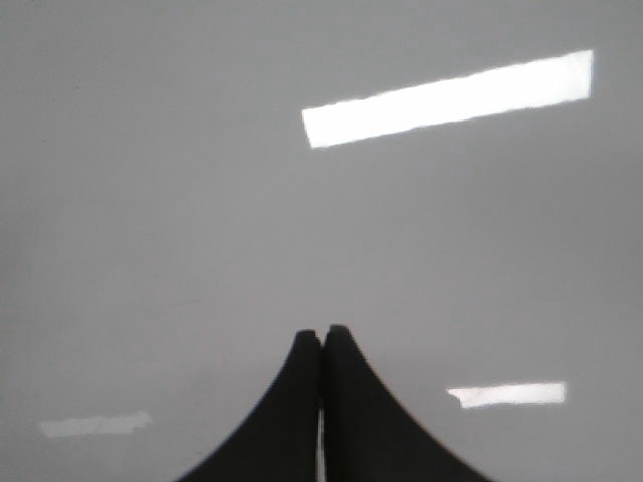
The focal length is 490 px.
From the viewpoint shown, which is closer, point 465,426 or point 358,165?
point 465,426

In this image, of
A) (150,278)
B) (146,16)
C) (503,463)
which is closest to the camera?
(503,463)

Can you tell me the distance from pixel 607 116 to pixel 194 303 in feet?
0.731

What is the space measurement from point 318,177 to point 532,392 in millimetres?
143

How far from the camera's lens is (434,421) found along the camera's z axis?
21.8 centimetres

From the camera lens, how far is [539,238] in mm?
230

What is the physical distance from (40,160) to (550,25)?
297mm

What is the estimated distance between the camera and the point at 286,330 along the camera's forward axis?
243 millimetres

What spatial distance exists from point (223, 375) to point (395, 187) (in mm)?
127

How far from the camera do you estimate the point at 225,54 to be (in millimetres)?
287

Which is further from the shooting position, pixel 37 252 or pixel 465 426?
pixel 37 252

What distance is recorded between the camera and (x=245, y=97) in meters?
0.279

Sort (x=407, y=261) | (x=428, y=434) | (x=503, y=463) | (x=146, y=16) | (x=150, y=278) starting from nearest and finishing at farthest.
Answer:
1. (x=428, y=434)
2. (x=503, y=463)
3. (x=407, y=261)
4. (x=150, y=278)
5. (x=146, y=16)

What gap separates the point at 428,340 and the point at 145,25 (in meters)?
0.247

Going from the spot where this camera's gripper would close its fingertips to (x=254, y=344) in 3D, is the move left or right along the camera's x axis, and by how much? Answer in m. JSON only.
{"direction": "left", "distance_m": 0.036}

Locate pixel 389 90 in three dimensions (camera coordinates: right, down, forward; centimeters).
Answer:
(3.4, -7.4, 26.2)

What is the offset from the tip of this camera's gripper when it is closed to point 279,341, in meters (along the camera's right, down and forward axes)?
(-0.023, 0.023, 0.125)

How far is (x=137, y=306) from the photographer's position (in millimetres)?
263

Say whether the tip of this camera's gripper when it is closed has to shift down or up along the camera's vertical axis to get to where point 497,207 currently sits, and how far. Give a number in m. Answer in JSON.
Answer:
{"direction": "up", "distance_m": 0.043}

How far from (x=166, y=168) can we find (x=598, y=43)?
234mm

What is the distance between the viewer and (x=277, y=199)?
26.2 cm

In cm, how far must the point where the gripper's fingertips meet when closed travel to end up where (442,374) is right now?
12.3

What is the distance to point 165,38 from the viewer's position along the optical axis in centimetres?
29.7

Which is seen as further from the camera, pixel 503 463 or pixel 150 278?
pixel 150 278

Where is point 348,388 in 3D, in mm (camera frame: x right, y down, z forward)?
(4, 28, 86)

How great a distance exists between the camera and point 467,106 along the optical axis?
251 millimetres

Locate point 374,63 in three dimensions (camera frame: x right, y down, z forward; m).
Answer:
(0.026, -0.090, 0.266)
